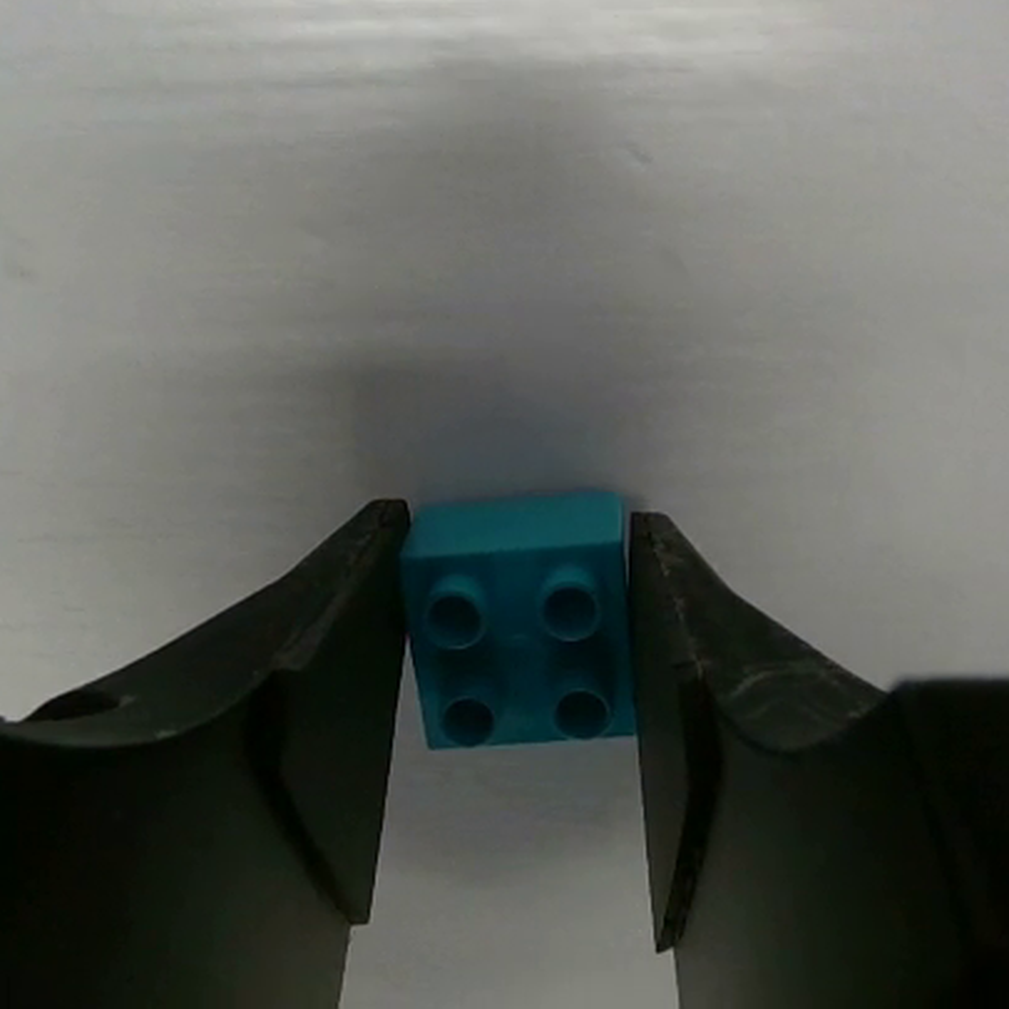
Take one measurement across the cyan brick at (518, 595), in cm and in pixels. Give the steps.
Real span: about 3.5 cm
Edges: (511, 499), (529, 742)
Apparent span = sqrt((529 - 511)^2 + (742 - 499)^2) = 244 px
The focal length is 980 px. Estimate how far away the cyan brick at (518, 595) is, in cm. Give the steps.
Depth = focal length * real span / apparent span = 980 * 3.5 / 244 = 14.1 cm
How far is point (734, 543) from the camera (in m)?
0.16
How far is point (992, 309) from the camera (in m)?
0.15
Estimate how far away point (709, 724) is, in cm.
7.3
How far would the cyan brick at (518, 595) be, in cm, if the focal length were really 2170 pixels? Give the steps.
Depth = focal length * real span / apparent span = 2170 * 3.5 / 244 = 31.1 cm
